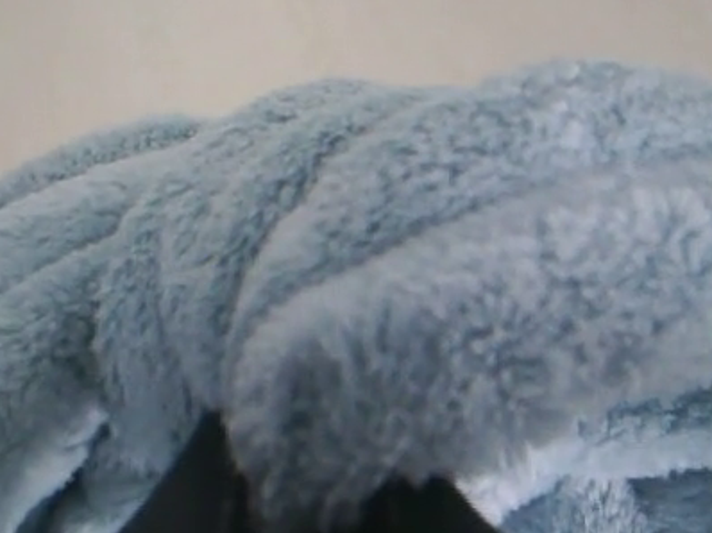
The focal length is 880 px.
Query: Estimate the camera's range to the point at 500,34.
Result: 50.3 cm
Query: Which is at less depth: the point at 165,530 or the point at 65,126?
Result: The point at 165,530
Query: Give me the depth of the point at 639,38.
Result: 51.5 cm
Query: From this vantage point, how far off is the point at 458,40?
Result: 49.8 cm
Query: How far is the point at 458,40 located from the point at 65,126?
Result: 22.2 cm
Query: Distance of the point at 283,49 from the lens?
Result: 48.2 cm
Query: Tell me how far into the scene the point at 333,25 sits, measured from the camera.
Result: 49.4 cm
